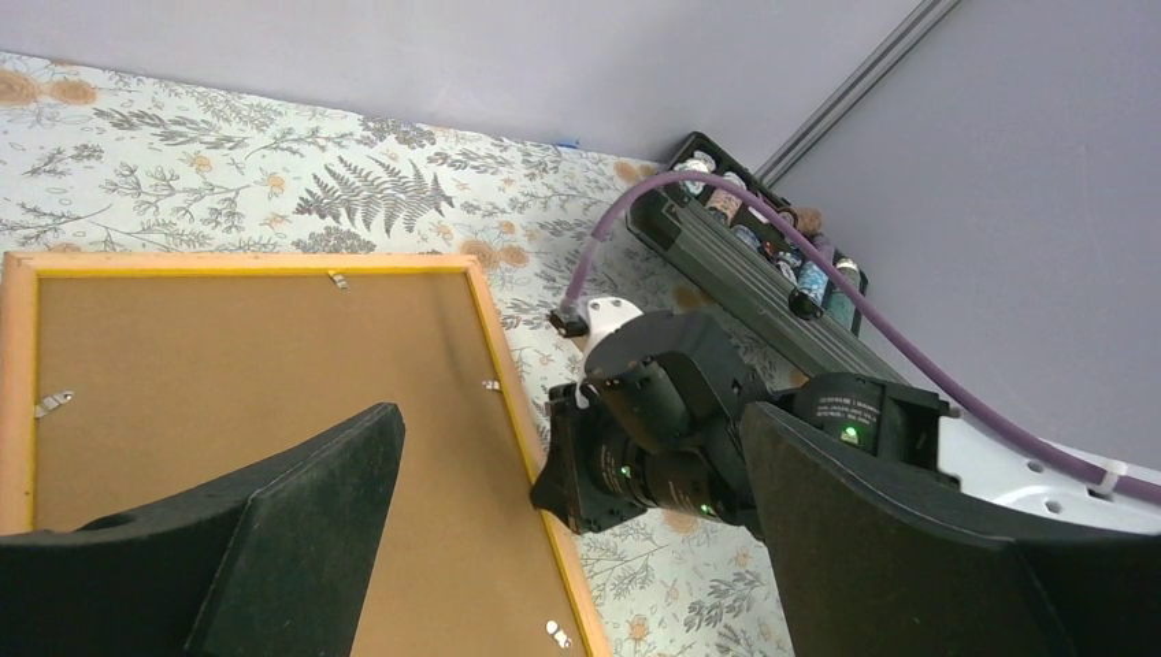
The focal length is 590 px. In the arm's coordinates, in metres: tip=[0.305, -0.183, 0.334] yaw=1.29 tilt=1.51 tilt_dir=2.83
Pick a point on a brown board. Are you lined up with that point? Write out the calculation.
Brown board: pixel (215, 356)
Going straight down, the gripper lands at: (346, 620)
Offset right in the image ~ -0.130 m
Offset up in the image ~ 0.163 m
Image right, in the arm's axes = (cos(yaw), sin(yaw)) = (cos(1.29), sin(1.29)) = (0.277, 0.961)
Image up, in the arm's axes = (-sin(yaw), cos(yaw)) = (-0.961, 0.277)
Move = offset right * image right + offset up * image up = -0.130 * (0.277, 0.961) + 0.163 * (-0.961, 0.277) = (-0.193, -0.080) m
New position = tip + move = (0.305, -0.183) + (-0.193, -0.080) = (0.112, -0.263) m
Distance to move = sqrt((-0.193)**2 + (-0.080)**2) = 0.209 m
Lined up (within 0.02 m)? 0.209 >= 0.02, so no
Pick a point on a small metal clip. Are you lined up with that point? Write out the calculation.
Small metal clip: pixel (62, 397)
Going straight down, the gripper lands at: (346, 620)
Offset right in the image ~ -0.200 m
Offset up in the image ~ 0.111 m
Image right, in the arm's axes = (cos(yaw), sin(yaw)) = (cos(1.29), sin(1.29)) = (0.277, 0.961)
Image up, in the arm's axes = (-sin(yaw), cos(yaw)) = (-0.961, 0.277)
Move = offset right * image right + offset up * image up = -0.200 * (0.277, 0.961) + 0.111 * (-0.961, 0.277) = (-0.162, -0.161) m
New position = tip + move = (0.305, -0.183) + (-0.162, -0.161) = (0.143, -0.344) m
Distance to move = sqrt((-0.162)**2 + (-0.161)**2) = 0.228 m
Lined up (within 0.02 m)? 0.228 >= 0.02, so no
